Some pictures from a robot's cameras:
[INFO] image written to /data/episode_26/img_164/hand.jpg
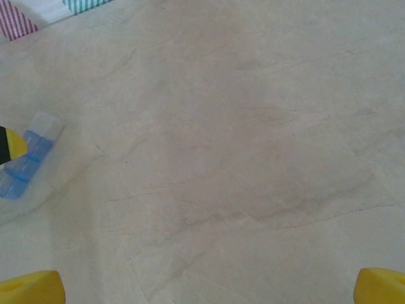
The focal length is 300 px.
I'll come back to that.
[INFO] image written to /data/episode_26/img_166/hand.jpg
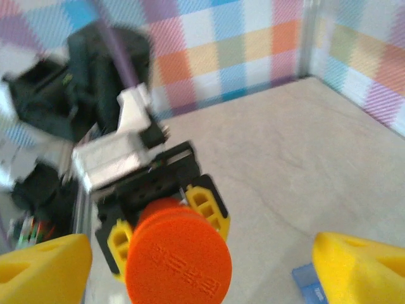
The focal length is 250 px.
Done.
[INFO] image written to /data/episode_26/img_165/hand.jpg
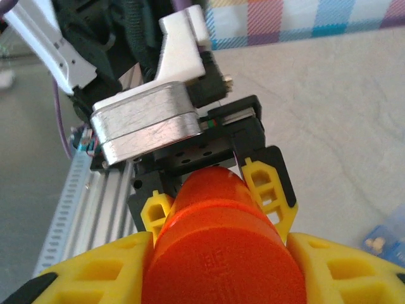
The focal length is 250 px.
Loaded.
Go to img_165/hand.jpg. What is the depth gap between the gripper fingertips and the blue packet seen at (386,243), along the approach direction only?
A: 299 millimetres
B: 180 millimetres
B
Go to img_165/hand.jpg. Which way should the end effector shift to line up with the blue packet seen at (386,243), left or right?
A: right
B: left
A
